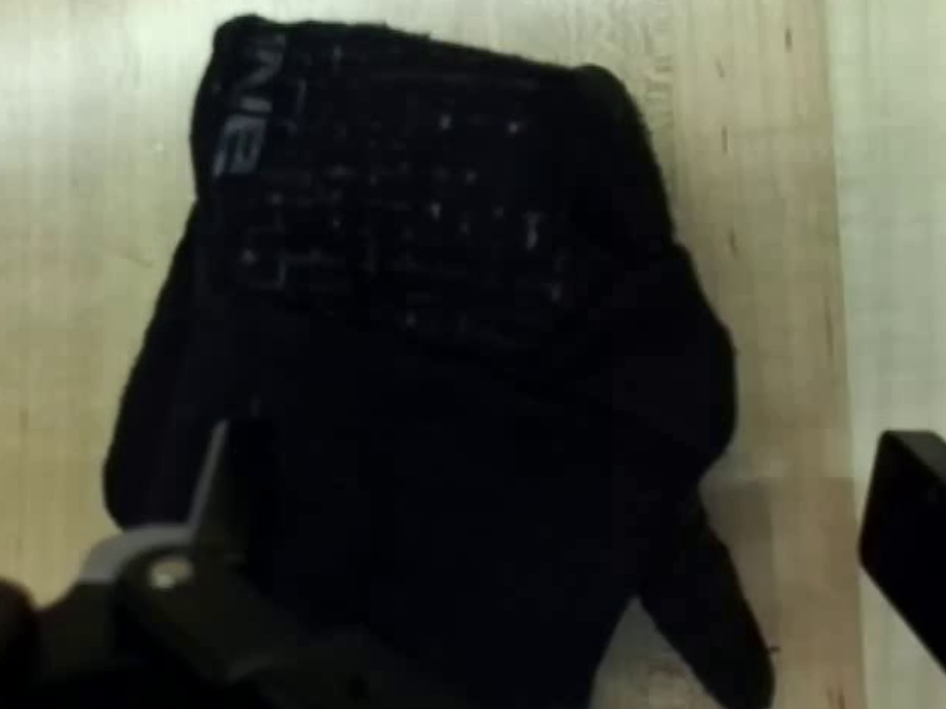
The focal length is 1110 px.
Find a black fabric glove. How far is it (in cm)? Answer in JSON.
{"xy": [434, 303], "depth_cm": 16.5}
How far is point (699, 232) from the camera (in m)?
0.193
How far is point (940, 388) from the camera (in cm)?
18.4
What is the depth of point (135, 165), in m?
0.212
